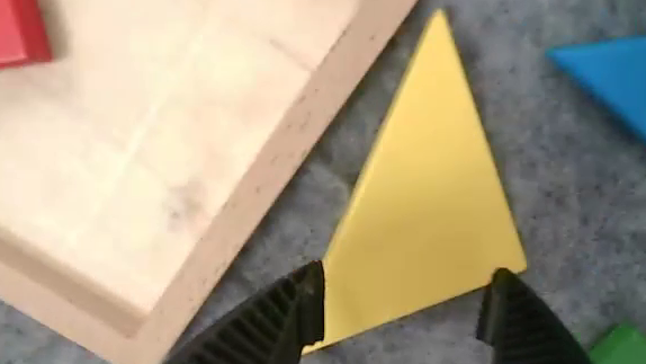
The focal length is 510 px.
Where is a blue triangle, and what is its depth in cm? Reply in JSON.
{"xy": [645, 78], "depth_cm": 26.7}
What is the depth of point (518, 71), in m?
0.303
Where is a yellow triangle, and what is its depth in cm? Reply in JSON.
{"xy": [425, 233], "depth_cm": 30.6}
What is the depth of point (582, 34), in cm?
29.5
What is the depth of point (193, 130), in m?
0.304
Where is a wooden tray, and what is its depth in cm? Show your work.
Location: (213, 47)
Endpoints: (44, 16), (283, 185)
Size in pixels = sqrt((283 - 44)^2 + (185 - 16)^2) = 293 px
Real size: about 16.4 cm
Distance from the camera = focal length * real size / size in pixels = 510 * 16.4 / 293 = 28.5 cm
